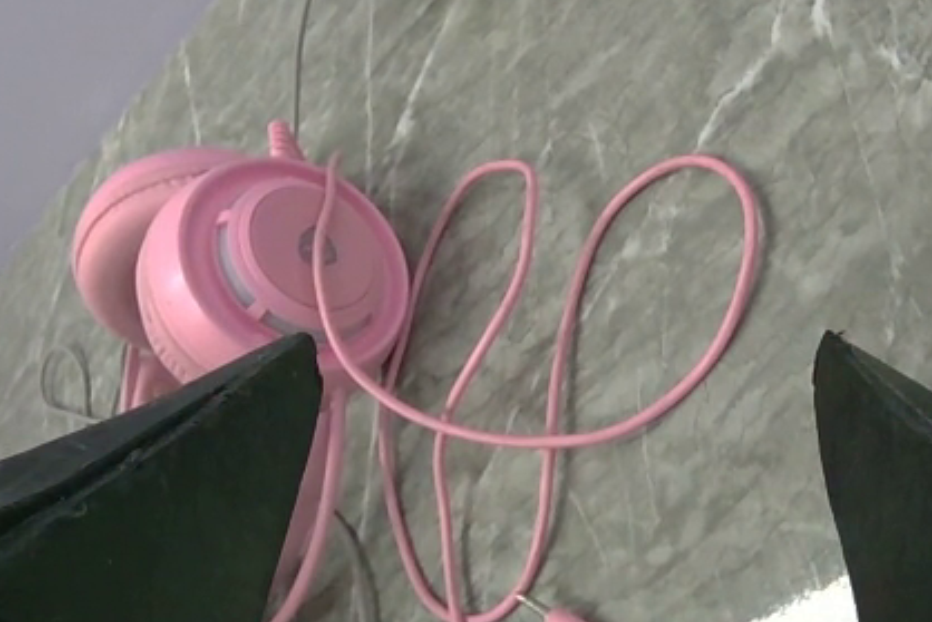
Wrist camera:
### When adding a border on one side to centre the pink ear cup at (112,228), which side is left without a border, right or left?
(A) right
(B) left
A

### Sweeping left in the camera image, does the gripper travel away from or toward the pink ear cup?
(A) toward
(B) away from
A

### If the camera rolled a full turn around its lens axis, which side of the image would the pink headphones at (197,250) be on, right or left?
(A) right
(B) left
B

